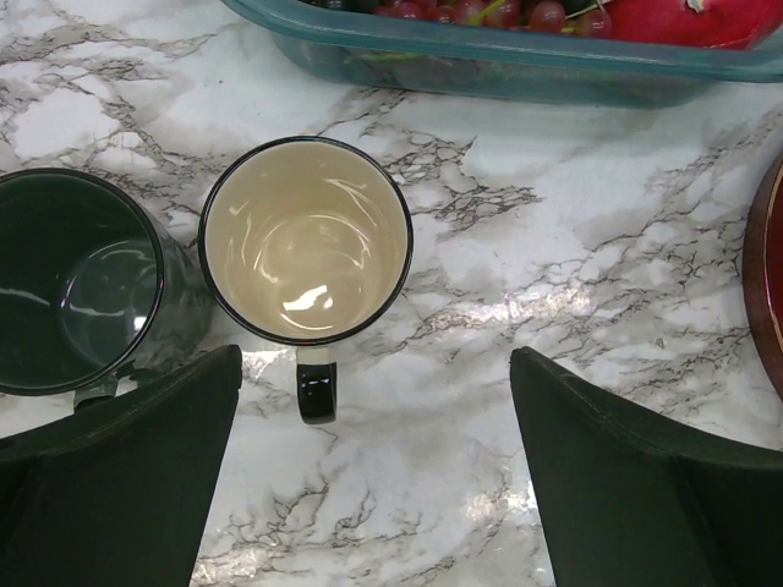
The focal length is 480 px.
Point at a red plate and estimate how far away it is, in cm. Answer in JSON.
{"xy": [762, 253], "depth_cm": 28.8}
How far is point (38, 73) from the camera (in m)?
0.284
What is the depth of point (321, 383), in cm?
20.2
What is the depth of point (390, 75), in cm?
28.1
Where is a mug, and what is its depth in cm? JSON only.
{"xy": [306, 229], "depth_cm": 27.8}
